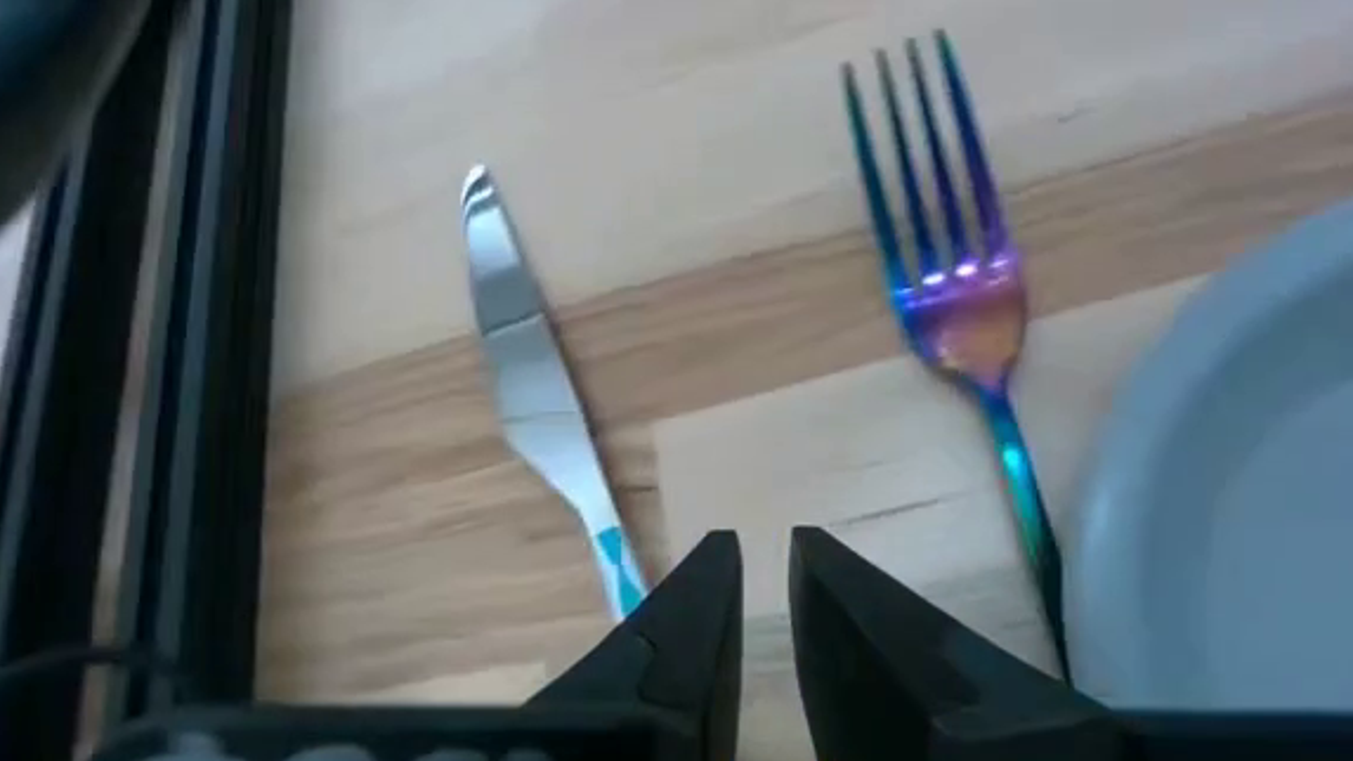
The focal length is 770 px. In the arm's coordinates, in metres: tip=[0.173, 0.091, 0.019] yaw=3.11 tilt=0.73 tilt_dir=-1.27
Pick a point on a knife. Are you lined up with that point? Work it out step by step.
Knife: pixel (534, 388)
Spot straight below the gripper: (816, 598)
Error right in the picture: about -0.066 m
Error up in the picture: about 0.052 m
Picture right, in the arm's axes = (cos(yaw), sin(yaw)) = (cos(3.11), sin(3.11)) = (-1.000, 0.032)
Picture up, in the arm's axes = (-sin(yaw), cos(yaw)) = (-0.032, -1.000)
Move = error right * picture right + error up * picture up = -0.066 * (-1.000, 0.032) + 0.052 * (-0.032, -1.000) = (0.064, -0.054) m
New position = tip + move = (0.173, 0.091) + (0.064, -0.054) = (0.237, 0.037) m
Distance to move = sqrt(0.064^2 + (-0.054)^2) = 0.084 m
Lined up (within 0.02 m)? 0.084 >= 0.02, so no
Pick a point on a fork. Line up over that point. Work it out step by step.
Fork: pixel (957, 261)
Spot straight below the gripper: (816, 598)
Error right in the picture: about 0.033 m
Error up in the picture: about 0.066 m
Picture right, in the arm's axes = (cos(yaw), sin(yaw)) = (cos(3.11), sin(3.11)) = (-1.000, 0.032)
Picture up, in the arm's axes = (-sin(yaw), cos(yaw)) = (-0.032, -1.000)
Move = error right * picture right + error up * picture up = 0.033 * (-1.000, 0.032) + 0.066 * (-0.032, -1.000) = (-0.035, -0.065) m
New position = tip + move = (0.173, 0.091) + (-0.035, -0.065) = (0.138, 0.026) m
Distance to move = sqrt((-0.035)^2 + (-0.065)^2) = 0.074 m
Lined up already (within 0.02 m)? 0.074 >= 0.02, so no
